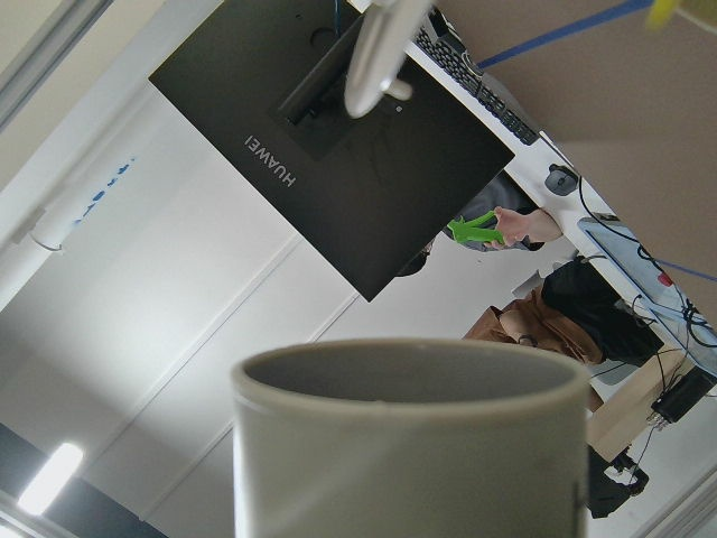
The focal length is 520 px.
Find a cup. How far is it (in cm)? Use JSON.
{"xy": [366, 437], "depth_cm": 9.0}
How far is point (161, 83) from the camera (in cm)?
84.3
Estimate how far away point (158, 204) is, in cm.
254.2
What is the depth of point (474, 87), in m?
1.036
